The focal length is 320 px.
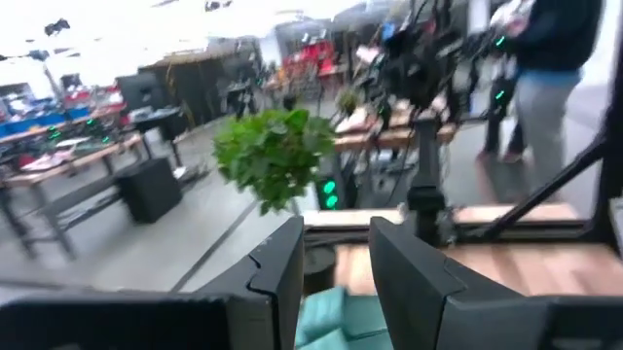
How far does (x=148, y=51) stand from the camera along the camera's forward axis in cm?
462.5

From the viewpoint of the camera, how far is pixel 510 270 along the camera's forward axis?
0.668m

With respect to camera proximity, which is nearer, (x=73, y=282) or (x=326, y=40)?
(x=73, y=282)

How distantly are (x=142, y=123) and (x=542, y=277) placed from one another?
4.201 m

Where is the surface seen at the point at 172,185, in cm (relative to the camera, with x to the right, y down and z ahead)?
(-170.2, 9.2, 379.8)

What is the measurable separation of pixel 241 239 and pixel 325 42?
3.502 meters

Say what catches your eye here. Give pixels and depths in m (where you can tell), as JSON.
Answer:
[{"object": "teal slide", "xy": [336, 316], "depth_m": 0.500}, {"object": "person", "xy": [546, 79]}]

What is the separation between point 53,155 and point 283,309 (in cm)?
409.4

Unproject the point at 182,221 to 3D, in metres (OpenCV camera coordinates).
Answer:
(-1.444, 0.481, 3.462)

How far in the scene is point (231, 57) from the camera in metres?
4.878

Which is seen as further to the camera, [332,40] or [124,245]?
[332,40]

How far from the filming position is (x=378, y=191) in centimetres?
293.1

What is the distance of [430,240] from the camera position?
0.794 meters

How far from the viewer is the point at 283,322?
68 mm

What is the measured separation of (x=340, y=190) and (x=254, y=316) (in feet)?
7.058

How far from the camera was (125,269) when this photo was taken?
2729 millimetres

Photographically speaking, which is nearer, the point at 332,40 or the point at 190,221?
the point at 190,221

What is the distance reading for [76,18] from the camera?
4276 millimetres
